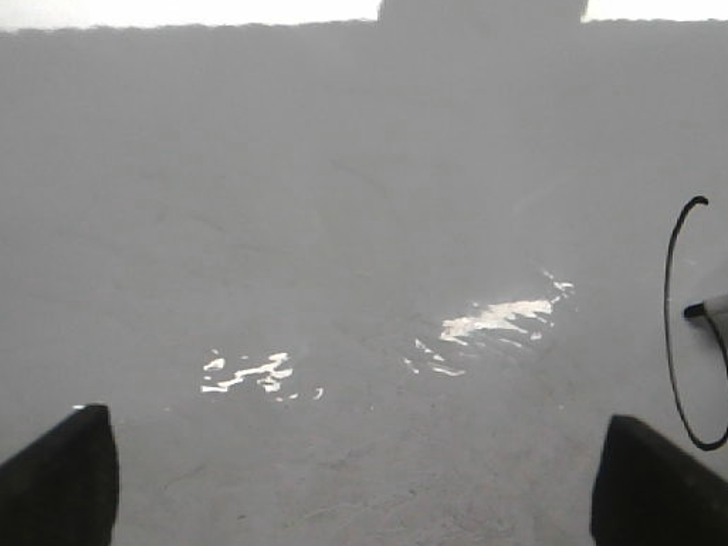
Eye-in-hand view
(1) Give me the range from the camera to the spot at pixel (153, 376). Measure in cm.
Solution: 18.5 cm
(2) In this picture, how far from the camera is the spot at pixel (679, 238) in cm?
Solution: 26.4 cm
(3) hey which is further back, the spot at pixel (189, 511) or the spot at pixel (727, 68)
Solution: the spot at pixel (727, 68)
(4) Check whether the distance from the camera to the spot at pixel (175, 51) exceeds 9 cm.
Solution: yes
(5) From the camera, how far is the spot at pixel (606, 292) in cm?
Solution: 24.7 cm
(6) depth from camera for the spot at pixel (30, 257)
Measure in cm.
Solution: 17.5 cm
(7) Now find how far the spot at pixel (153, 376) is from the spot at pixel (175, 51). Measure in cm.
Solution: 8.9 cm
